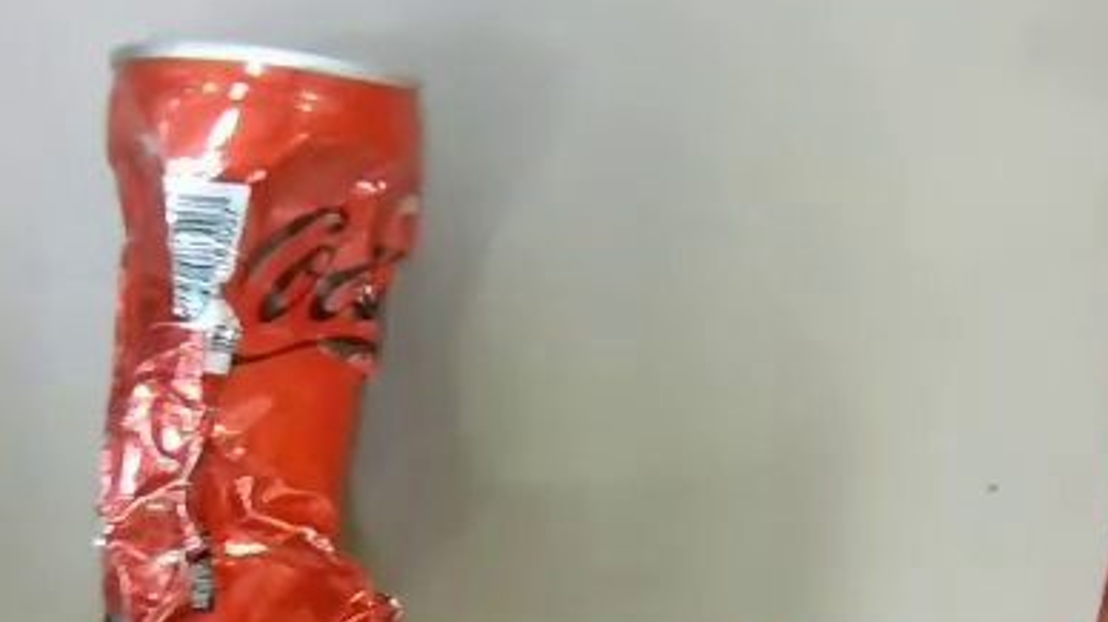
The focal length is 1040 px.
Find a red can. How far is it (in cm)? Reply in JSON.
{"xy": [244, 475], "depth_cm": 15.8}
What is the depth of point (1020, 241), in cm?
20.1
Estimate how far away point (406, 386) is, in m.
0.199
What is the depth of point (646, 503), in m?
0.207
